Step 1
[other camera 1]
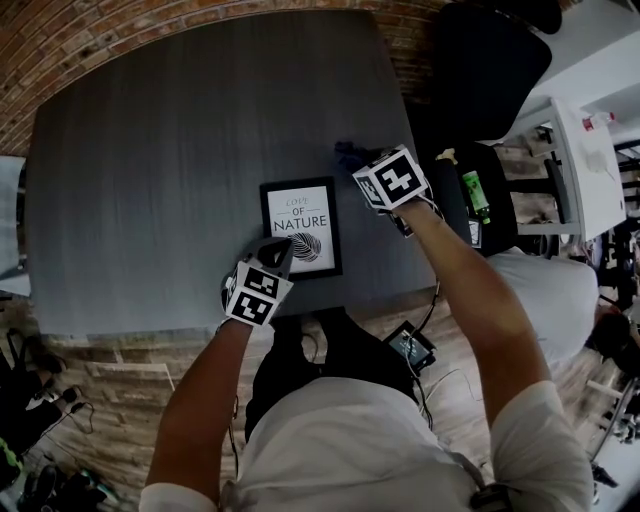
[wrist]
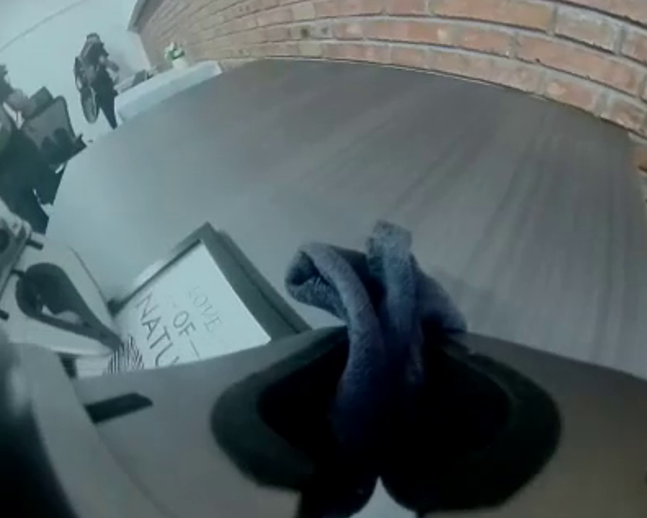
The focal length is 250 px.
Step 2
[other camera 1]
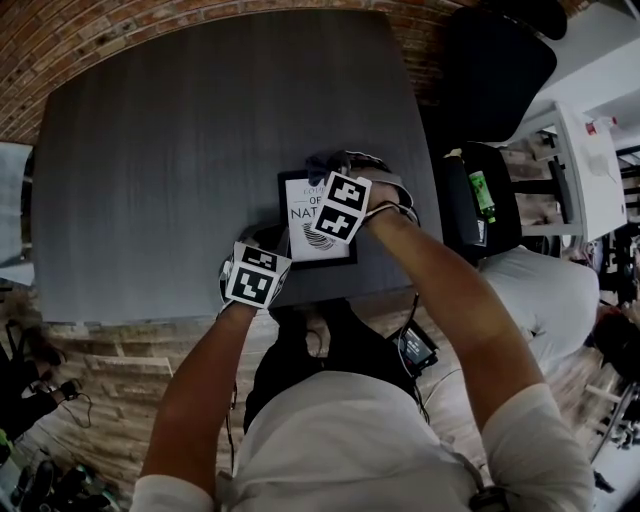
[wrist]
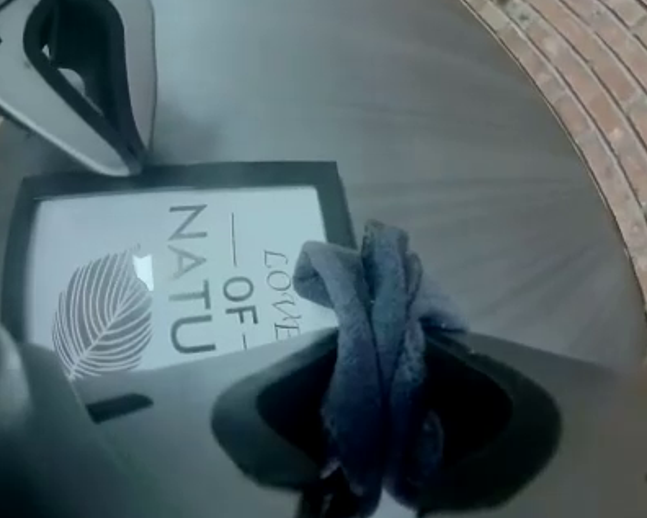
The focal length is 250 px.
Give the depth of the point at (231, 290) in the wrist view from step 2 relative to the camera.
approximately 13.0 centimeters
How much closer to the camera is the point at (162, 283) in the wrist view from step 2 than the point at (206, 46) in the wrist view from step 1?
96.5 centimeters
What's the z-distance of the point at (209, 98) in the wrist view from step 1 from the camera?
approximately 56.0 centimeters
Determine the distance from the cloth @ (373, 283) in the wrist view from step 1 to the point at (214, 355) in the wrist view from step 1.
approximately 13.3 centimeters
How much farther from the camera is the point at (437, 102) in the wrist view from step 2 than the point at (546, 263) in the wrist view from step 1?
7.1 centimeters
